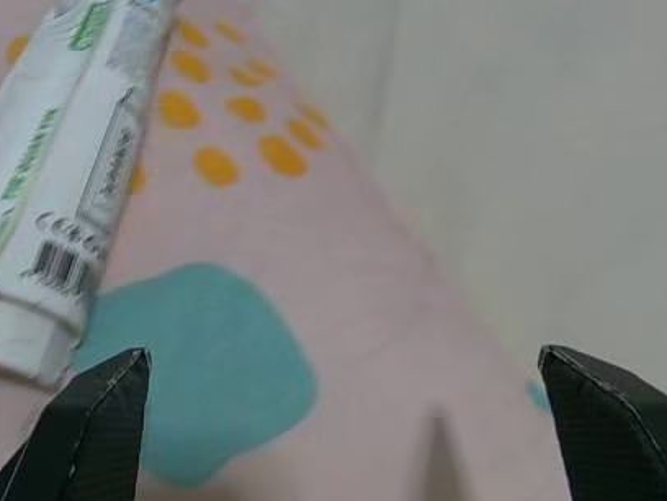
1. Is the spot at (317,469) farther from the camera than the spot at (635,151), or is it the other way around?
spot at (635,151)
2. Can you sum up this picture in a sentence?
Two dark gripper fingers reach over a pink surface patterned with a teal blob and yellow-orange spots, with a white tube-like package with green print and a barcode lying at the left.
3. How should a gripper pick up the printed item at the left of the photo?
Grip it gently across its narrow width, without squeezing hard, in case it is soft and could be crushed.
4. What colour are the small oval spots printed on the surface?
Yellow-orange
5. Tell me whether the spot at (231,236) is closer to the camera than the spot at (228,17).
Yep.
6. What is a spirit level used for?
It is used to check whether a surface is level or upright.
